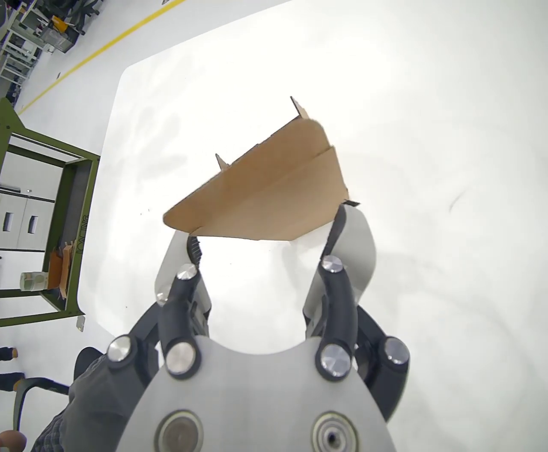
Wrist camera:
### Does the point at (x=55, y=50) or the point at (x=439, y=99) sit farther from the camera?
the point at (x=55, y=50)

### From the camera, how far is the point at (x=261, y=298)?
around 260 mm

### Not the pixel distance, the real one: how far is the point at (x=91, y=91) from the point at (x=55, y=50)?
around 1869 mm

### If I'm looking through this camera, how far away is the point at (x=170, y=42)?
around 1331 mm

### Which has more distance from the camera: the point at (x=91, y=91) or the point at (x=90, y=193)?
the point at (x=91, y=91)

